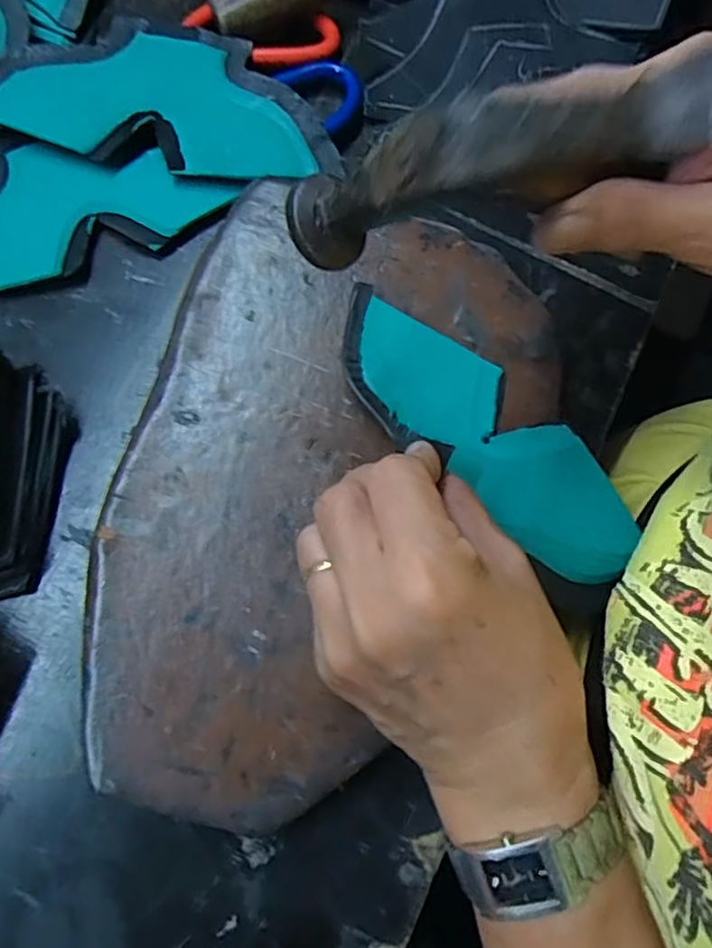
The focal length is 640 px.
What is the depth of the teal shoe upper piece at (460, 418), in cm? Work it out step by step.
Edge pixels: (347, 319), (628, 559)
True span ~ 15.6 cm
Apparent span = sqrt((628 - 347)**2 + (559 - 319)**2) = 370 px
Depth = focal length * true span / apparent span = 640 * 15.6 / 370 = 27.0 cm
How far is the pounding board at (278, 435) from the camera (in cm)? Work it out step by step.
Edge pixels: (287, 184), (142, 806)
True span ~ 26.5 cm
Apparent span = sqrt((287 - 142)**2 + (806 - 184)**2) = 639 px
Depth = focal length * true span / apparent span = 640 * 26.5 / 639 = 26.5 cm
